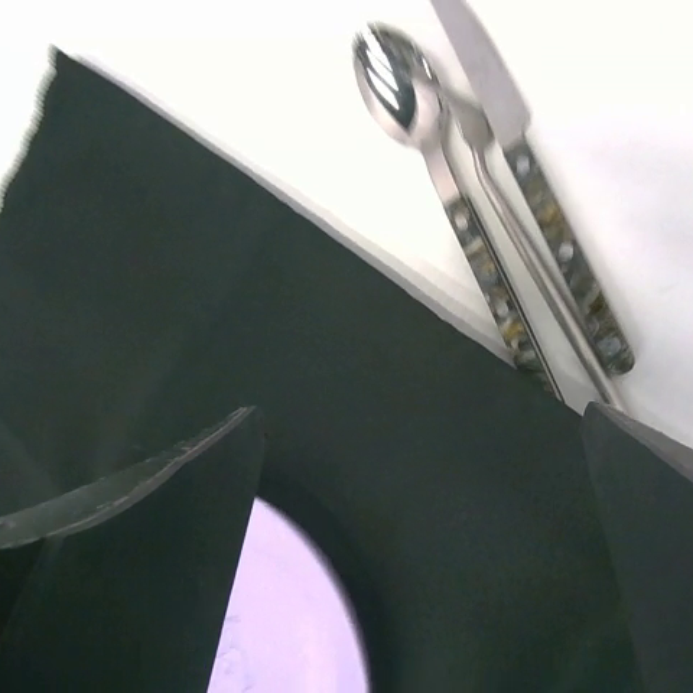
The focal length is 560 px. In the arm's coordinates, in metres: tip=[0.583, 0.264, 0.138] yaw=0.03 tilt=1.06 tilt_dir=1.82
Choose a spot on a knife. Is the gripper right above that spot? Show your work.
Knife: at (494, 87)
Spot straight below the gripper: (515, 424)
Error right in the image ≈ -0.005 m
Error up in the image ≈ 0.160 m
Image right, in the arm's axes = (cos(yaw), sin(yaw)) = (cos(0.03), sin(0.03)) = (1.000, 0.030)
Image up, in the arm's axes = (-sin(yaw), cos(yaw)) = (-0.030, 1.000)
Move = error right × image right + error up × image up = -0.005 × (1.000, 0.030) + 0.160 × (-0.030, 1.000) = (-0.010, 0.160) m
New position = tip + move = (0.583, 0.264) + (-0.010, 0.160) = (0.573, 0.424) m
Length of the move = √((-0.010)² + 0.160²) = 0.160 m
Lined up (within 0.02 m)? 0.160 ≥ 0.02, so no
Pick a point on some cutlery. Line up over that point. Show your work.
Cutlery: at (407, 107)
Spot straight below the gripper: (515, 424)
Error right in the image ≈ -0.044 m
Error up in the image ≈ 0.150 m
Image right, in the arm's axes = (cos(yaw), sin(yaw)) = (cos(0.03), sin(0.03)) = (1.000, 0.030)
Image up, in the arm's axes = (-sin(yaw), cos(yaw)) = (-0.030, 1.000)
Move = error right × image right + error up × image up = -0.044 × (1.000, 0.030) + 0.150 × (-0.030, 1.000) = (-0.048, 0.149) m
New position = tip + move = (0.583, 0.264) + (-0.048, 0.149) = (0.535, 0.413) m
Length of the move = √((-0.048)² + 0.149²) = 0.157 m
Already lined up (within 0.02 m)? 0.157 ≥ 0.02, so no
